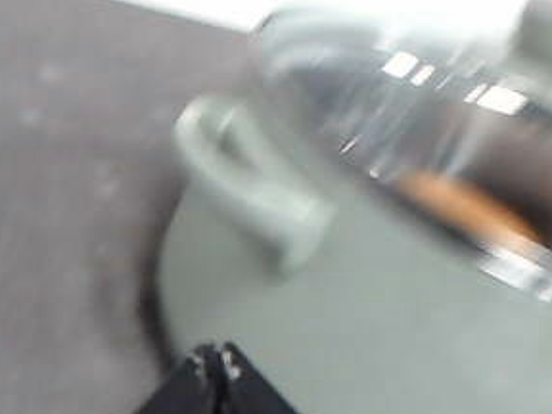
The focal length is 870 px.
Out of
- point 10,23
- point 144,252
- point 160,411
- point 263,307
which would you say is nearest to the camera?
point 160,411

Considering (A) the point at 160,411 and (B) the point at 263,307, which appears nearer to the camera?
(A) the point at 160,411

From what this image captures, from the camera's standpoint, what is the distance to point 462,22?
3.020ft

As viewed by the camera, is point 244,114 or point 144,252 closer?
point 244,114

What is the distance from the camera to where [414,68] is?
452mm

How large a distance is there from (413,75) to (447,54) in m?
0.026

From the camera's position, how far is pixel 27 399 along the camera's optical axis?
0.341 metres

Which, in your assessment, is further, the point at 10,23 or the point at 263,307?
the point at 10,23

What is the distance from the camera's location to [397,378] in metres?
0.292

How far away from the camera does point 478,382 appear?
28.4 centimetres

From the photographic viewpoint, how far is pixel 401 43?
45.2cm

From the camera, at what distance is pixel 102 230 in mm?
463

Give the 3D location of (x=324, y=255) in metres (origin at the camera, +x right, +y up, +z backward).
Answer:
(0.016, -0.016, -0.294)

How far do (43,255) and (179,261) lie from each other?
0.302 feet

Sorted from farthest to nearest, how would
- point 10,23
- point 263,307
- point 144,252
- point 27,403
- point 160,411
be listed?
point 10,23 → point 144,252 → point 27,403 → point 263,307 → point 160,411

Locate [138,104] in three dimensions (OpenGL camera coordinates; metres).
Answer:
(-0.098, 0.074, -0.618)

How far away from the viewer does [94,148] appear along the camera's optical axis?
0.538m

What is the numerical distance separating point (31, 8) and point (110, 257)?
0.345 m

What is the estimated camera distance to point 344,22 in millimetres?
436

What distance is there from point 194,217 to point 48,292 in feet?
0.296

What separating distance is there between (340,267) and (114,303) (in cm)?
15.8

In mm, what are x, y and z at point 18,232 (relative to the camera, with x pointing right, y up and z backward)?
(-130, -13, -433)

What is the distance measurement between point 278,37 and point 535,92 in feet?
0.375
